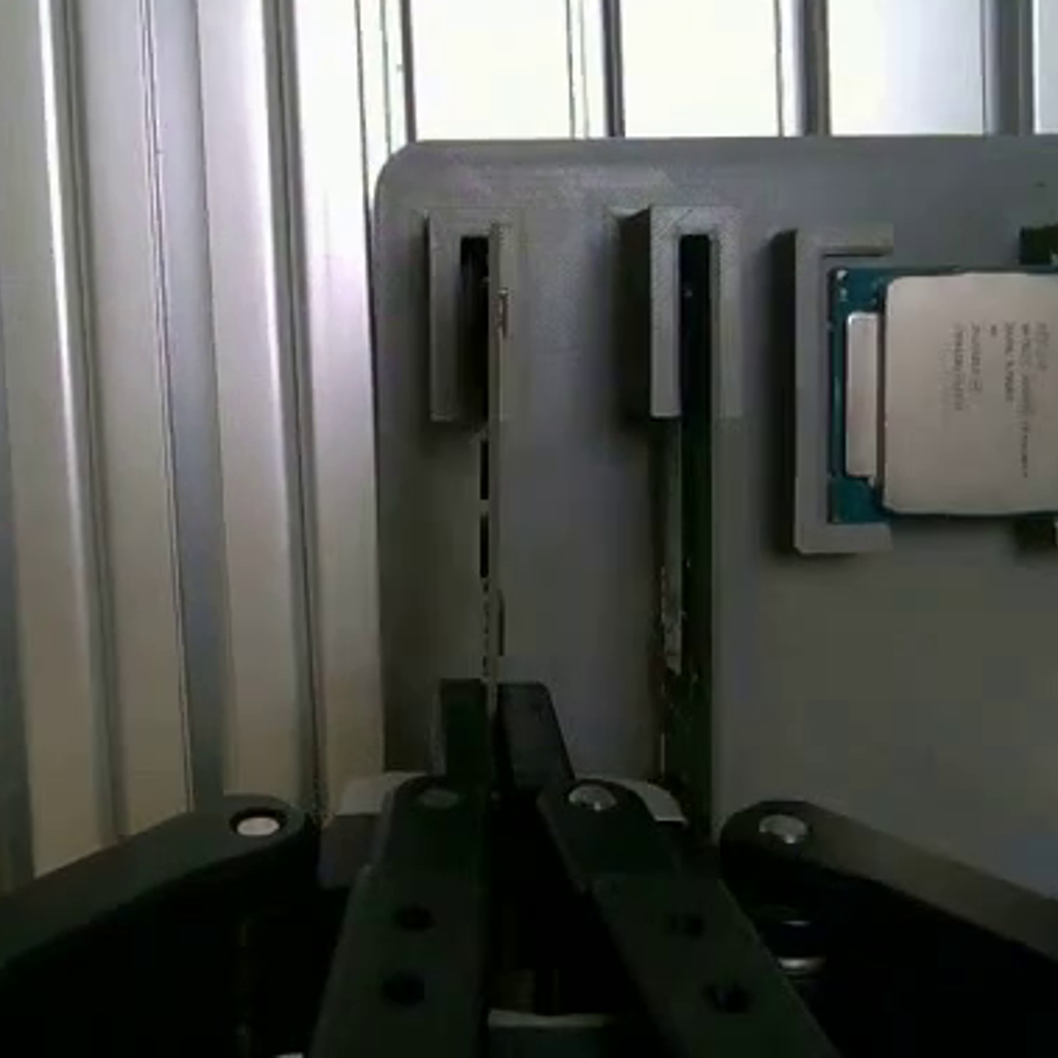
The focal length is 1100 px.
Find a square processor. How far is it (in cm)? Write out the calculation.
Location: (975, 381)
Opposite edges: (975, 272), (981, 515)
Apparent size = sqrt((981 - 975)**2 + (515 - 272)**2) = 243 px
True size ~ 4.2 cm
Depth = focal length * true size / apparent size = 1100 * 4.2 / 243 = 19.0 cm
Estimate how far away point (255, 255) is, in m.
0.209
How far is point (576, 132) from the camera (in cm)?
20.8
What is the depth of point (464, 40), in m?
0.207
